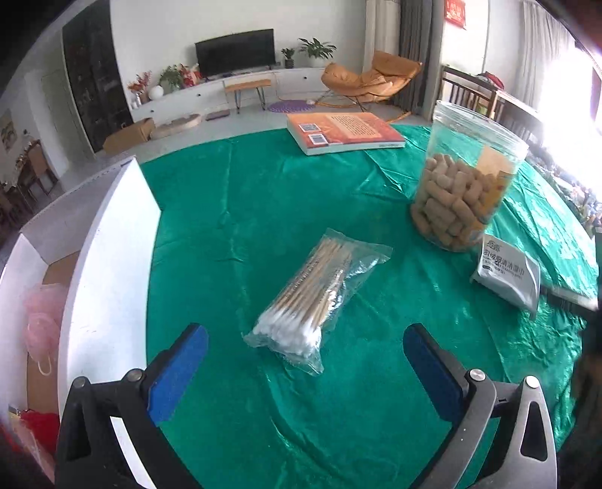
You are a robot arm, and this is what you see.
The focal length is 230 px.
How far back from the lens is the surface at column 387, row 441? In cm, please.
13.3 cm.
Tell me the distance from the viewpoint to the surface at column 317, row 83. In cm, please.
202.7 cm.
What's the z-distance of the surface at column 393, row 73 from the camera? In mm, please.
1475 mm.
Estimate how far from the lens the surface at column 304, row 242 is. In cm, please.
25.3 cm.
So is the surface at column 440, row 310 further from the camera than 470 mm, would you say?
No.
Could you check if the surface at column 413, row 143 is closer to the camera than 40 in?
Yes.
